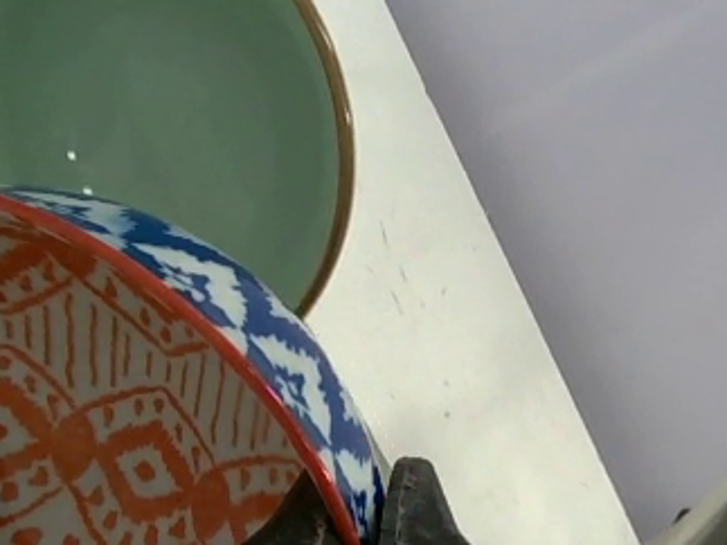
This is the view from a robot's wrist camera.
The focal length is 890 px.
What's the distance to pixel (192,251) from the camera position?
Approximately 13 cm.

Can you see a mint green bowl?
Yes.

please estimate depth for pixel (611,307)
Approximately 67 cm.

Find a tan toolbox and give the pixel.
Tan toolbox not found.

